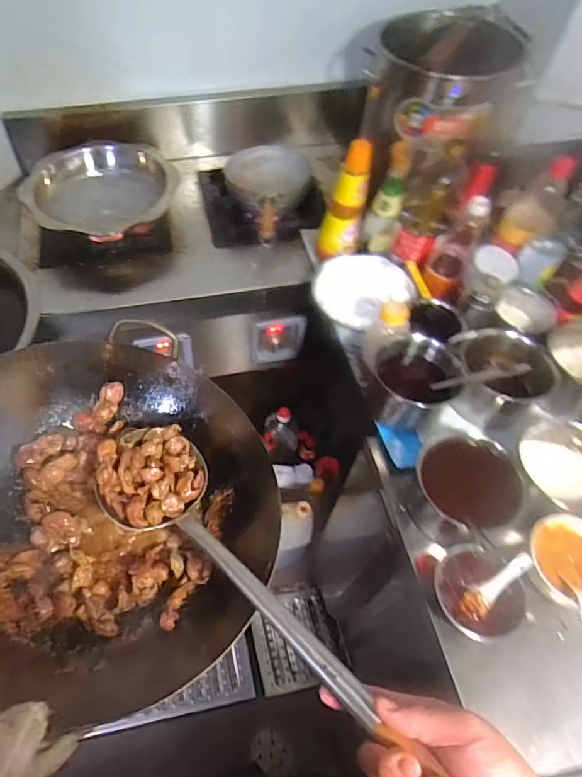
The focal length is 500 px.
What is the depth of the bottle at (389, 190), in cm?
102.8
